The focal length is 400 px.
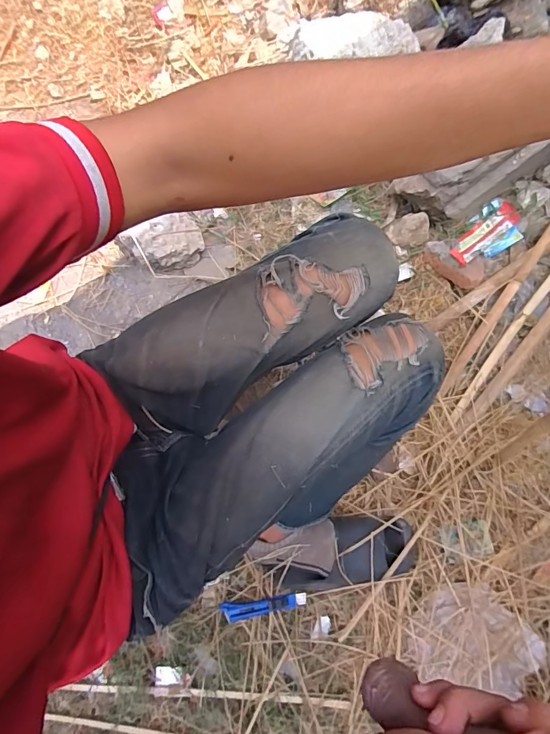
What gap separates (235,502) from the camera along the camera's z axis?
0.458 m

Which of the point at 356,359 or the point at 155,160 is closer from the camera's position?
the point at 155,160

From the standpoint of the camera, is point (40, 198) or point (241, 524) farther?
point (241, 524)

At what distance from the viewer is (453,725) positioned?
0.214m

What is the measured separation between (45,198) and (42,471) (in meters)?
0.257

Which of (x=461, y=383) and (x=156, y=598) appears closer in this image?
(x=156, y=598)

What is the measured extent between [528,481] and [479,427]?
5.46 inches

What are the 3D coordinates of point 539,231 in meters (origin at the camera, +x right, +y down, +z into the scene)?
(0.599, -0.308, 0.912)

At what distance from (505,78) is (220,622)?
2.757ft

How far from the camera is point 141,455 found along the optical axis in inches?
18.79

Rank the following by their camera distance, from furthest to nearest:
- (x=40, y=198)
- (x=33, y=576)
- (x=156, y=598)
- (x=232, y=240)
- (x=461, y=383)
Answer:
(x=232, y=240)
(x=461, y=383)
(x=156, y=598)
(x=33, y=576)
(x=40, y=198)

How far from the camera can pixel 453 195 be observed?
0.855m

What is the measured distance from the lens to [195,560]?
0.444 meters

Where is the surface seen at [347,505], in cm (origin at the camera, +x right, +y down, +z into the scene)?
(14.4, 27.5, 79.8)

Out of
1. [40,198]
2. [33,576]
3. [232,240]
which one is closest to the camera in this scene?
[40,198]

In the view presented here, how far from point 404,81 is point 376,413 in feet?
1.106

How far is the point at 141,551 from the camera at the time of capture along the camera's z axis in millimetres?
446

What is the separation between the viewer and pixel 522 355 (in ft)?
2.800

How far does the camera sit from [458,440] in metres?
0.816

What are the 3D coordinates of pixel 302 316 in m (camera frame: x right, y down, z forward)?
(0.032, -0.058, 0.459)

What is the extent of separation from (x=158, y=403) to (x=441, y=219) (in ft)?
2.520

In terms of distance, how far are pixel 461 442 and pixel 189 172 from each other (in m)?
0.758

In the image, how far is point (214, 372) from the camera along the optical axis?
48.9 centimetres
